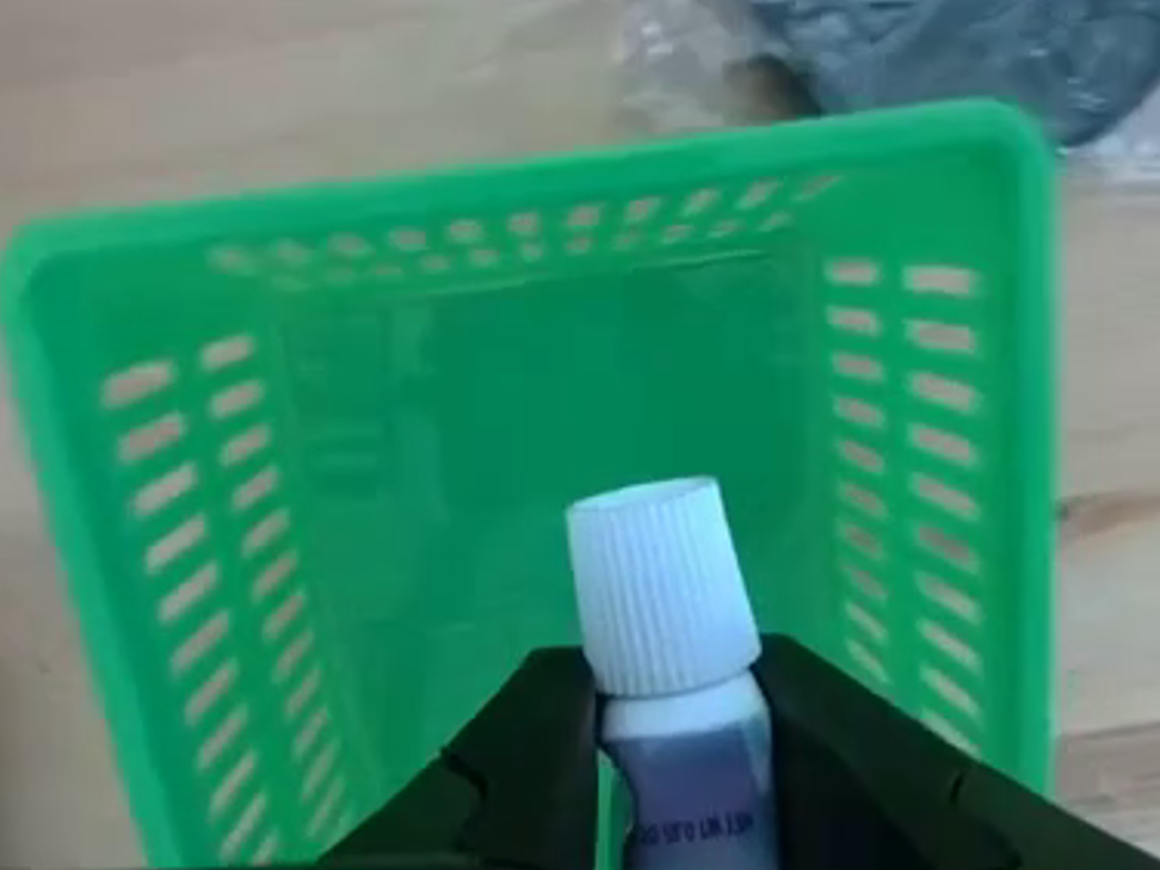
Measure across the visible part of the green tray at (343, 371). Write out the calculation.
True size ≈ 12.3 cm
Edge pixels: (56, 539), (1051, 439)
Size in pixels = √((1051 - 56)² + (539 - 439)²) = 1000 px
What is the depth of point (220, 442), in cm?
15.6
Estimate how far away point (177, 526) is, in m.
0.142
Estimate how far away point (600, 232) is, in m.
0.134
